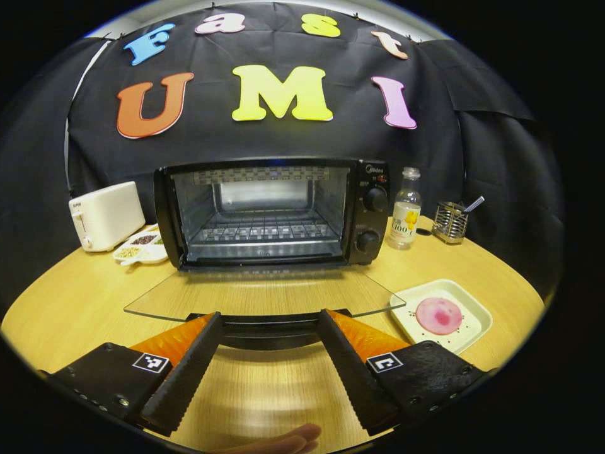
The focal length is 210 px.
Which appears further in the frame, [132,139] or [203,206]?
[132,139]

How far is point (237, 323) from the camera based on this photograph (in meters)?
0.128

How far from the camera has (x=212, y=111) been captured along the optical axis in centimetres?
47.5

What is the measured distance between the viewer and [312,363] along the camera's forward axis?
0.504 ft

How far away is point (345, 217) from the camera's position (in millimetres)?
285

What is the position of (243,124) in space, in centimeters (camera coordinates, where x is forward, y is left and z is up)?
(51.0, 16.3, 35.0)

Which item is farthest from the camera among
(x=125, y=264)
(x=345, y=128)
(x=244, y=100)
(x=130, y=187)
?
(x=345, y=128)

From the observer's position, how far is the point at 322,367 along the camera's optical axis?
14.8 centimetres

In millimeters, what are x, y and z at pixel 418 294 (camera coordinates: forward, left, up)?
(242, -173, -107)

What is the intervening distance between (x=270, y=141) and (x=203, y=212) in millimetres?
338

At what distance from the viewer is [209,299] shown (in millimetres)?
232

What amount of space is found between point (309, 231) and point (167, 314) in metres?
0.268

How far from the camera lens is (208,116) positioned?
47.7 cm

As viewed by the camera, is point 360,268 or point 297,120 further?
point 297,120

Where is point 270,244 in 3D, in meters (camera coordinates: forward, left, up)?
(0.311, 0.050, -0.031)

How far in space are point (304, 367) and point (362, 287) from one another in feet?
0.532

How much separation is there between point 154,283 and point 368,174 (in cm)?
36.9

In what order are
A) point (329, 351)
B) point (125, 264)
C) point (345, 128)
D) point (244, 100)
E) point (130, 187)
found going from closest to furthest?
point (329, 351)
point (125, 264)
point (130, 187)
point (244, 100)
point (345, 128)

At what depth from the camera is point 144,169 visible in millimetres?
466

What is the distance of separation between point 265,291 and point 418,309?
0.707 feet

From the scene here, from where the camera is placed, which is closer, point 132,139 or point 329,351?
point 329,351

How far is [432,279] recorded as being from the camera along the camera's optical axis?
286mm

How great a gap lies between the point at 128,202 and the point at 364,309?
590 millimetres
